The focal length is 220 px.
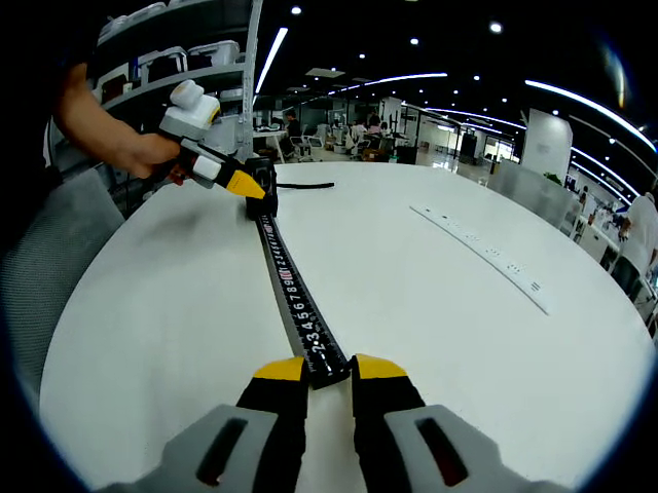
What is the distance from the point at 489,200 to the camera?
20.77 inches

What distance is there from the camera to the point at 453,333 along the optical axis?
0.15m

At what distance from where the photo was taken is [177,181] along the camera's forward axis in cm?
24.7

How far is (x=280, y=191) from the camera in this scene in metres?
0.41

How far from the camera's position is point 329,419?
0.10m

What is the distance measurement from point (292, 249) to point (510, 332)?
0.25 meters

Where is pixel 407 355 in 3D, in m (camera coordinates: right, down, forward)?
(0.054, 0.073, 0.138)

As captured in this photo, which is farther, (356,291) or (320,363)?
(356,291)

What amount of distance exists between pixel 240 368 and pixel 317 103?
6735 millimetres

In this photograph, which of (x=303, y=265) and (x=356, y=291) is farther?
(x=303, y=265)

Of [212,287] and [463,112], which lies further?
[463,112]

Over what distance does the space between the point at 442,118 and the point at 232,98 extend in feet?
19.40

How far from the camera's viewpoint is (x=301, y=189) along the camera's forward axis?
42.6cm

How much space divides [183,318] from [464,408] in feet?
0.74

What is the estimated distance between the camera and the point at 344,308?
6.90 inches

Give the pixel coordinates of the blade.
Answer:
(290, 282)

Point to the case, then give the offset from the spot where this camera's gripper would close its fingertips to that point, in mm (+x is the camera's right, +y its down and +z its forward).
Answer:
[264, 187], offset (-98, -153, 156)

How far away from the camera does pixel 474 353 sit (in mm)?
133

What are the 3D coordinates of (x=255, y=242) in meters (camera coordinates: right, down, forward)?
(-0.094, -0.013, 0.252)
